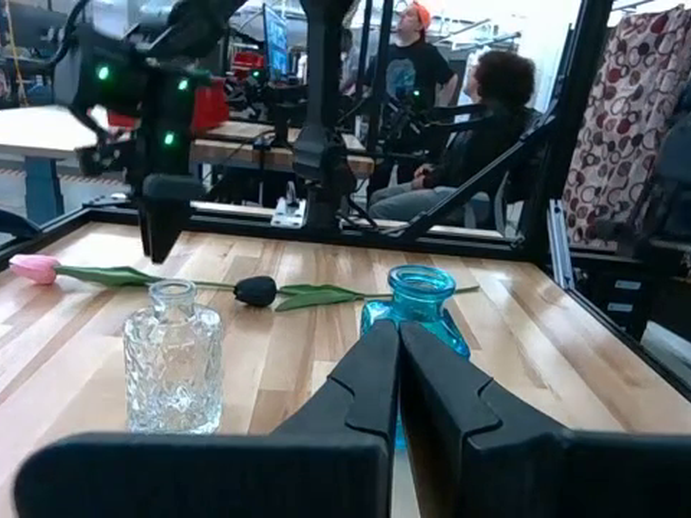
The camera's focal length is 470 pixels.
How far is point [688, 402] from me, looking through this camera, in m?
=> roughly 0.423m
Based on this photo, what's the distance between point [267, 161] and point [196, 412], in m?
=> roughly 1.479m
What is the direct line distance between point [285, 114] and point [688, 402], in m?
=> roughly 1.669m
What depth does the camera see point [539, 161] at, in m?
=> roughly 0.728m
